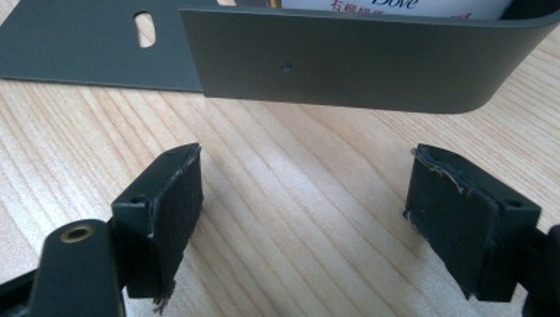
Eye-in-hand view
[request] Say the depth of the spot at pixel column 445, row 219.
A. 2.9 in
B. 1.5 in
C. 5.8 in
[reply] A.
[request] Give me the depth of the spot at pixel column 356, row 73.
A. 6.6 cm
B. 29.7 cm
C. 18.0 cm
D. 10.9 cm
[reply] D.
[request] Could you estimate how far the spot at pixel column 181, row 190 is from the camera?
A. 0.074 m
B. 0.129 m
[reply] A.
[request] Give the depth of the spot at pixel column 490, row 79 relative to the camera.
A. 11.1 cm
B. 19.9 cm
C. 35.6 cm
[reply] A.
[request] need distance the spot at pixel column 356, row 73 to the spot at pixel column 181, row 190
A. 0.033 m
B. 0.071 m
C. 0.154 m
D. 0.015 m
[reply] B.
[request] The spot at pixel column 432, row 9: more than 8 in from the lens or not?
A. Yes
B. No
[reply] B.
